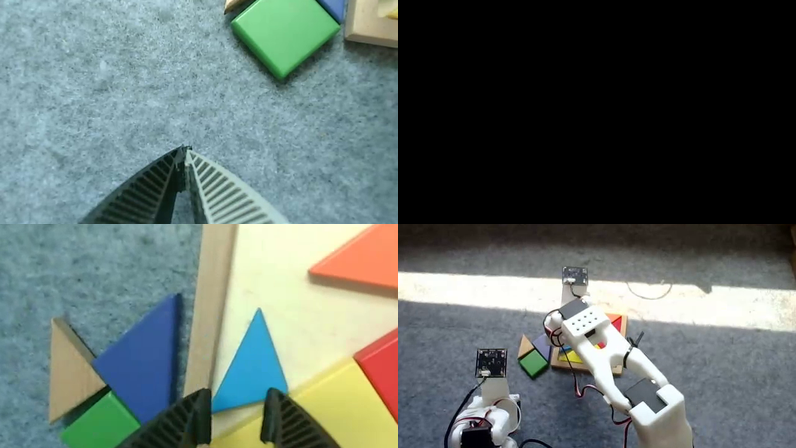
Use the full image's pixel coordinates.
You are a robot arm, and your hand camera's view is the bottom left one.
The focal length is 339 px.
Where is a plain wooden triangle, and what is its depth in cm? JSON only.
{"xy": [71, 373], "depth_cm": 14.1}
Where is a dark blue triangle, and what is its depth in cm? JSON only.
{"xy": [145, 358], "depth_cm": 13.6}
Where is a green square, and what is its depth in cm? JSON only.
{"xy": [101, 431], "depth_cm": 14.6}
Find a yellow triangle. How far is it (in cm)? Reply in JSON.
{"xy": [346, 433], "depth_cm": 13.0}
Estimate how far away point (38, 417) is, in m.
0.16
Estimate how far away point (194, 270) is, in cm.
13.4
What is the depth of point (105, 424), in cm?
14.5
